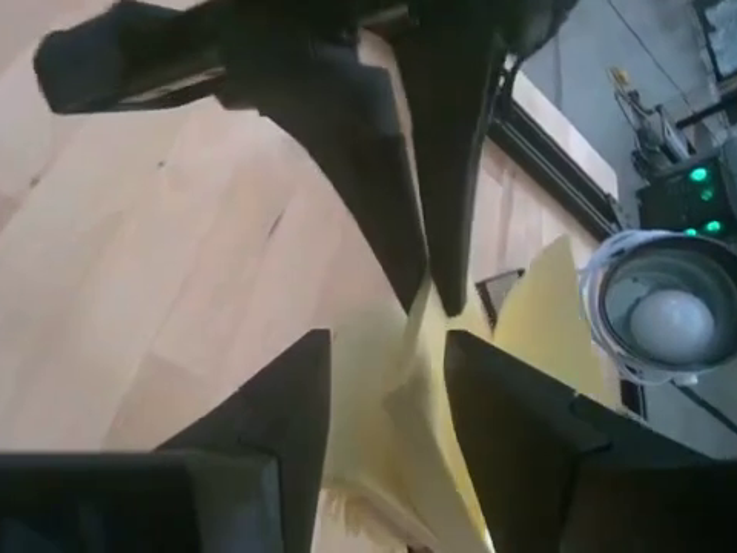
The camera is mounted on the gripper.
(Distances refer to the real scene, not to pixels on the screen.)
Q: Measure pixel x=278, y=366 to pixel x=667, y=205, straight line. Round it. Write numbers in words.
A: three hundred seventy-eight centimetres
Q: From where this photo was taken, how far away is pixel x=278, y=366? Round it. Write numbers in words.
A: eight centimetres
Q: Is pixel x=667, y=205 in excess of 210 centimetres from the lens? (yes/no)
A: yes
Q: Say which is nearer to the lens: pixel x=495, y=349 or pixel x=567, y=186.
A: pixel x=495, y=349
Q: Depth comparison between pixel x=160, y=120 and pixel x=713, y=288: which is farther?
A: pixel x=713, y=288
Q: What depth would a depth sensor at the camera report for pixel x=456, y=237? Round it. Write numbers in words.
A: thirteen centimetres
